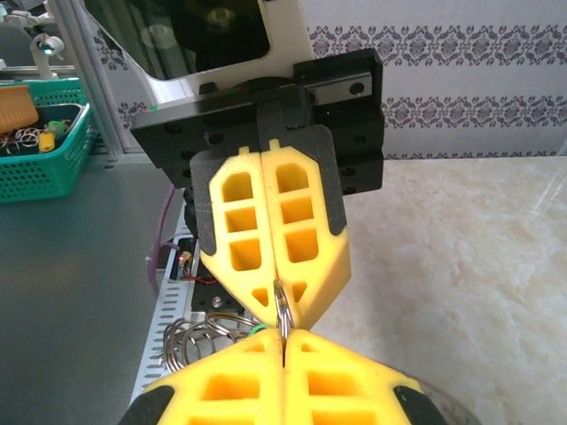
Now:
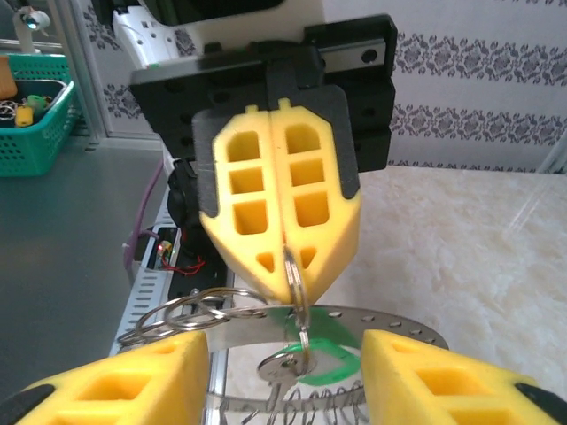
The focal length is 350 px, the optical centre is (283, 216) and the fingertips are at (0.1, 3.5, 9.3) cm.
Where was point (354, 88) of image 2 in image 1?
[346, 116]
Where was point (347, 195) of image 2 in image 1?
[334, 231]
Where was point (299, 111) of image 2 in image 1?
[288, 151]
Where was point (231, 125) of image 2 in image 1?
[225, 167]
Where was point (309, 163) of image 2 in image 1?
[299, 201]
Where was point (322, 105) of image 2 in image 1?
[310, 145]
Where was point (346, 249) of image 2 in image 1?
[336, 281]
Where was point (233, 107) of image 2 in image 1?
[227, 148]
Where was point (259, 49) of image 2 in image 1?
[249, 90]
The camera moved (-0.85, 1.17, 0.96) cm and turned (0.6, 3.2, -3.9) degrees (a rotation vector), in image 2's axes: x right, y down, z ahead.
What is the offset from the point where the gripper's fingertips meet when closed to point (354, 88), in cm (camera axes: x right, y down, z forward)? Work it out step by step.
In image 1: (346, 116)
Lens distortion: small
With the camera's turn undone = (346, 116) rotated by (-0.6, -3.2, 3.9) degrees = (332, 125)
Disparity in y = 125 − 88 = 37 px
Pixels from centre = 125 − 216 = -91 px
Depth = (focal length × move down − pixels from centre × move ahead) / disparity = (350 × 1.17 − (-91) × 0.96) / 37 = (409.5 − (-87.36)) / 37 = 496.86 / 37 = 13.4 cm
Right of the camera = (x − centre x) × depth / focal length = (354 − 283) × 13.4 / 350 = 2.7 cm
Down from the camera = (y − centre y) × depth / focal length = (88 − 216) × 13.4 / 350 = -4.9 cm
From the fingertips = (right, down, depth) − fingertips = (2.7, -4.9, 13.4) − (0.1, 3.5, 9.3) = (2.6, -8.4, 4.1) cm
Between the fingers? no
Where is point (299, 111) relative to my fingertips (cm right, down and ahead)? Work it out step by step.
In image 1: (288, 151)
Lens distortion: small
With the camera's turn undone = (288, 151) rotated by (-0.6, -3.2, 3.9) degrees = (273, 155)
Disparity in y = 155 − 111 = 44 px
Pixels from centre = 155 − 216 = -61 px
Depth = (focal length × move down − pixels from centre × move ahead) / disparity = (350 × 1.17 − (-61) × 0.96) / 44 = (409.5 − (-58.56)) / 44 = 468.06 / 44 = 10.6 cm
Right of the camera = (x − centre x) × depth / focal length = (299 − 283) × 10.6 / 350 = 0.5 cm
Down from the camera = (y − centre y) × depth / focal length = (111 − 216) × 10.6 / 350 = -3.2 cm
From the fingertips = (right, down, depth) − fingertips = (0.5, -3.2, 10.6) − (0.1, 3.5, 9.3) = (0.4, -6.7, 1.3) cm
Between the fingers? no
